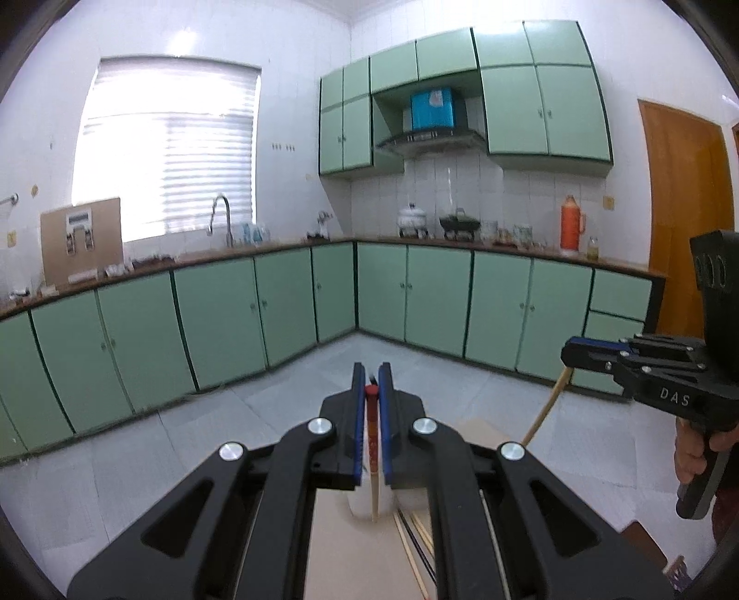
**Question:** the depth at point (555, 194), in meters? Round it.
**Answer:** 1.61 m

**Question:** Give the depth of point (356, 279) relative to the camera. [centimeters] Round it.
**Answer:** 227 cm

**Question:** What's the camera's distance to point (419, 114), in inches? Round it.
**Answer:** 71 in

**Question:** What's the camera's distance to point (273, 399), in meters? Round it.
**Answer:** 1.45 m

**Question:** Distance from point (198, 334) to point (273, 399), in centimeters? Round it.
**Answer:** 55 cm

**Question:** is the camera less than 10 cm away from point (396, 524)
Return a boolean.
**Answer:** False

